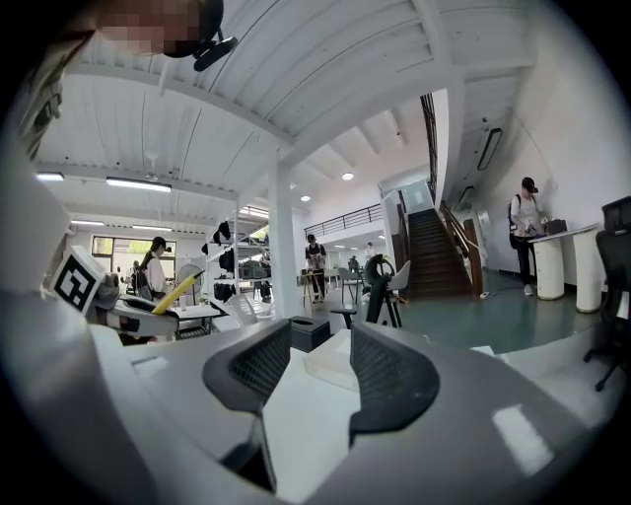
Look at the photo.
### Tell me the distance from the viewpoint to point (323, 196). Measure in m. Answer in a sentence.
Along the camera's viewing axis, point (323, 196) is 7.42 m out.

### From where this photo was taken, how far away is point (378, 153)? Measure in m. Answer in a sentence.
The scene depth at point (378, 153) is 5.86 m.

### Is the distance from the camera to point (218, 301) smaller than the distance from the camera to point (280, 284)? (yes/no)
No.

